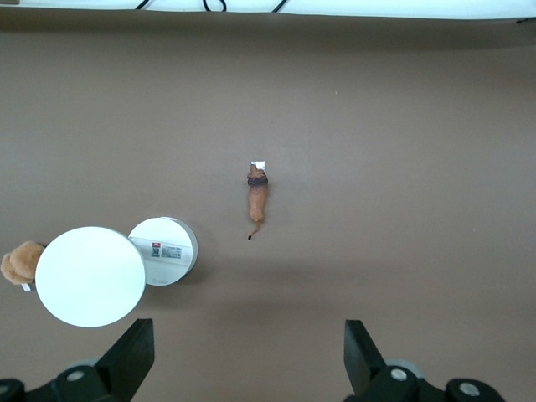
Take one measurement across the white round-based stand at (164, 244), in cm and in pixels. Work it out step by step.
True span ≈ 11.2 cm
Edge pixels: (154, 217), (179, 279)
Span in the image = sqrt((179 - 154)^2 + (279 - 217)^2) = 67 px
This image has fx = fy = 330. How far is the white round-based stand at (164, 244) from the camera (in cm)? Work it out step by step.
Depth = focal length * true span / span in the image = 330 * 11.2 / 67 = 55.2 cm
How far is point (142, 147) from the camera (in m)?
0.58
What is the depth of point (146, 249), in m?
0.56
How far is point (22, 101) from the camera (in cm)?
58.4
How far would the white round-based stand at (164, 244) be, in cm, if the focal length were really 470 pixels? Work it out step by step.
Depth = focal length * true span / span in the image = 470 * 11.2 / 67 = 78.6 cm
